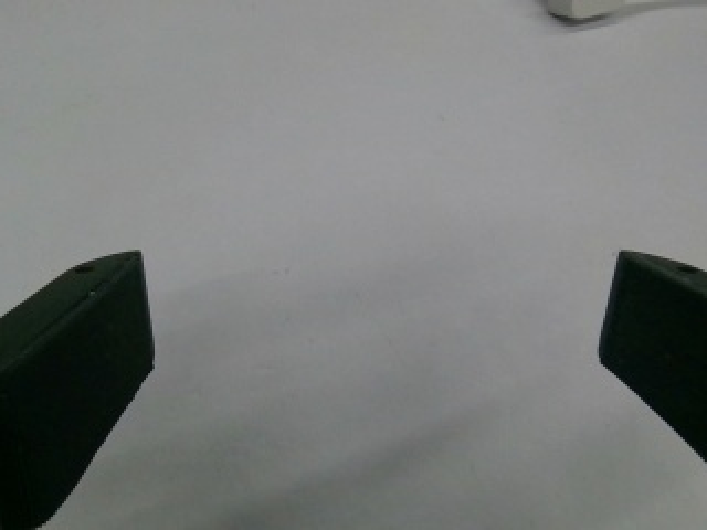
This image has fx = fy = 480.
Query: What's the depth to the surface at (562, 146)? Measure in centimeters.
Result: ~18.6 centimetres
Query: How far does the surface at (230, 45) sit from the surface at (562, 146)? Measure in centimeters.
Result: ~14.2 centimetres
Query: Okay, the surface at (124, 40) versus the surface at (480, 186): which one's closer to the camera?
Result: the surface at (480, 186)
